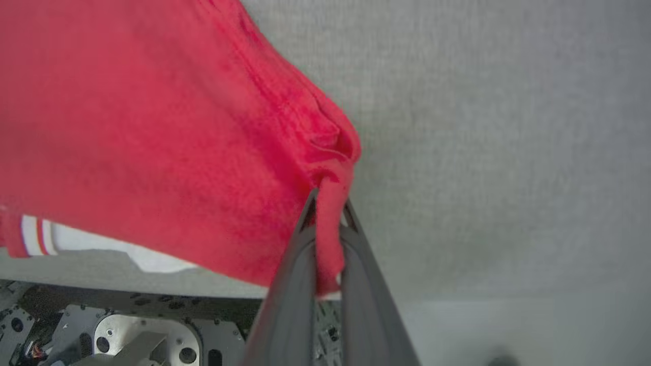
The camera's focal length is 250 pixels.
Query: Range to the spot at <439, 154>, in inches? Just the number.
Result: 5.7
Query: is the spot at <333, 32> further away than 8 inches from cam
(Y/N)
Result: N
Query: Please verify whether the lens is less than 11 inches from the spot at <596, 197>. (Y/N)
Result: Y
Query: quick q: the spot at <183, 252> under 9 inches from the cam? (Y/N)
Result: Y
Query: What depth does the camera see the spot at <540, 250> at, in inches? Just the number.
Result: 6.0
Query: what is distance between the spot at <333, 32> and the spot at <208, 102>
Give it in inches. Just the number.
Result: 3.1
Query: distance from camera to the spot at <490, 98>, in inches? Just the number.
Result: 5.6
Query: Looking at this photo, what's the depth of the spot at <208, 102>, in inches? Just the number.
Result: 5.5
